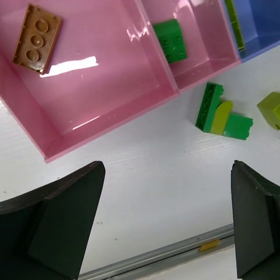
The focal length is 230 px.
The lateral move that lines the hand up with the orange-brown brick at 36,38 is 5 in left.
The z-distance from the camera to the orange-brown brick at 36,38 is 9 in.
